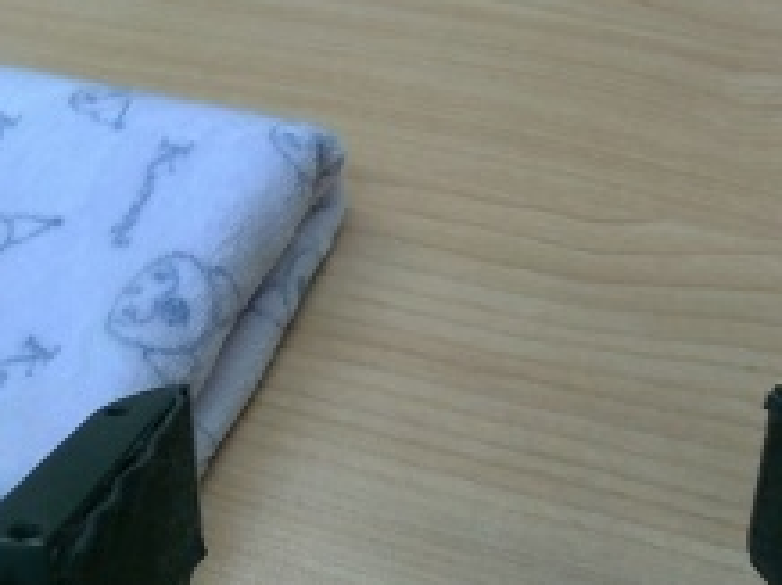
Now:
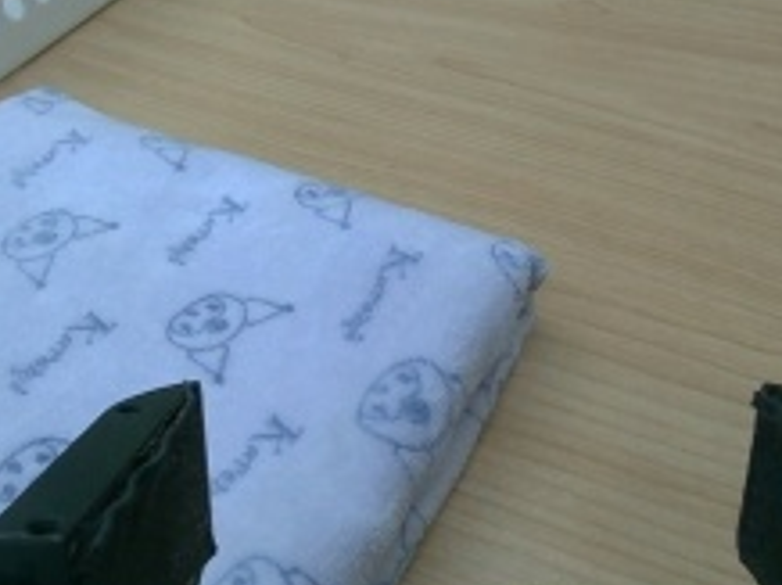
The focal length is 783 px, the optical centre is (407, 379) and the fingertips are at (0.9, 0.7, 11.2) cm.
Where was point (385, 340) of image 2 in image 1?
[148, 240]
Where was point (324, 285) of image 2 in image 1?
[94, 191]
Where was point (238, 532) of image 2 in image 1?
out of view
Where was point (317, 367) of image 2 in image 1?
[82, 280]
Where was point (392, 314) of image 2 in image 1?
[158, 211]
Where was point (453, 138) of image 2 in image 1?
[273, 35]
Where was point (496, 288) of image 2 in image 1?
[273, 171]
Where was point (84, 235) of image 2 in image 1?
out of view
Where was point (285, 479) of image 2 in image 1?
[29, 400]
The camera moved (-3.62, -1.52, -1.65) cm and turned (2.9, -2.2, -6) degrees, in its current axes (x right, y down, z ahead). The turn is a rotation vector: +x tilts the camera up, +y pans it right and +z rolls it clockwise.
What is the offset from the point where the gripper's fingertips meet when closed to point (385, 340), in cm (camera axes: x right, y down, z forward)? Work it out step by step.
Same point in image 1: (148, 240)
Lens distortion: small
Without the rotation = (148, 240) rotated by (-2.9, 2.2, 6) degrees = (196, 258)
Shift in x = 196 - 385 = -189 px
Pixels from centre = 196 - 407 = -211 px
Depth = (focal length · move right - pixels from centre · move ahead) / shift = (783 · (-3.62) - (-211) · (-1.65)) / (-189) = (-2834.46 - 348.15) / (-189) = -3182.61 / (-189) = 16.8 cm
Right of the camera = (x - centre x) · depth / focal length = (385 - 407) · 16.8 / 783 = -0.5 cm
Down from the camera = (y - centre y) · depth / focal length = (340 - 379) · 16.8 / 783 = -0.8 cm
From the fingertips = (right, down, depth) - fingertips = (-0.5, -0.8, 16.8) - (0.9, 0.7, 11.2) = (-1.4, -1.5, 5.6) cm
Between the fingers? no
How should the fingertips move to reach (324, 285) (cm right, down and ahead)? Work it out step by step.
Same point in image 1: (94, 191)
Lens distortion: small
Without the rotation = (94, 191) rotated by (-2.9, 2.2, 6) degrees = (150, 205)
Shift in x = 150 - 324 = -174 px
Pixels from centre = 150 - 407 = -257 px
Depth = (focal length · move right - pixels from centre · move ahead) / shift = (783 · (-3.62) - (-257) · (-1.65)) / (-174) = (-2834.46 - 424.05) / (-174) = -3258.51 / (-174) = 18.7 cm
Right of the camera = (x - centre x) · depth / focal length = (324 - 407) · 18.7 / 783 = -2.0 cm
Down from the camera = (y - centre y) · depth / focal length = (285 - 379) · 18.7 / 783 = -2.2 cm
From the fingertips = (right, down, depth) - fingertips = (-2.0, -2.2, 18.7) - (0.9, 0.7, 11.2) = (-2.9, -2.9, 7.5) cm
Between the fingers? no
